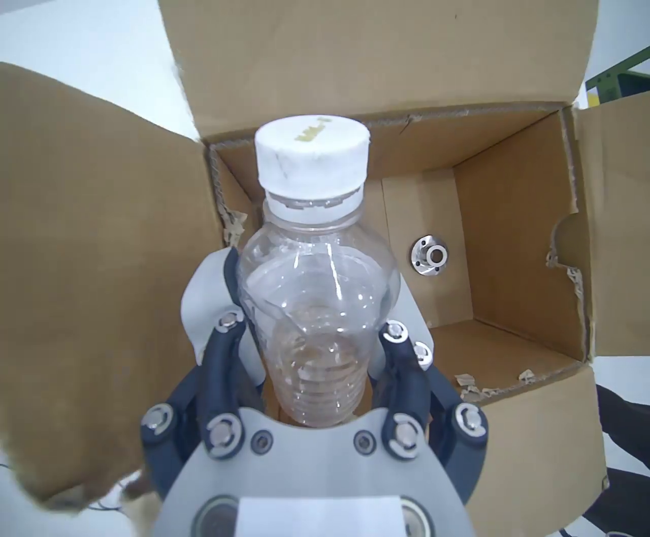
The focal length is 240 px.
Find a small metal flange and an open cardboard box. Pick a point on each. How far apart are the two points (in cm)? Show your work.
Small metal flange: pixel (430, 254), depth ≈ 34.9 cm
Open cardboard box: pixel (513, 243), depth ≈ 26.7 cm
Difference across the image ≈ 5.9 cm
Depth difference = 34.9 - 26.7 = 8.2 cm
Total distance = √(difference across the image² + depth difference²) = √(5.9² + 8.2²) = 10.1 cm
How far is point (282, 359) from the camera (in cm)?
10.1
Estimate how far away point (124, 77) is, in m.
0.293
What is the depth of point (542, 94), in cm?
17.9
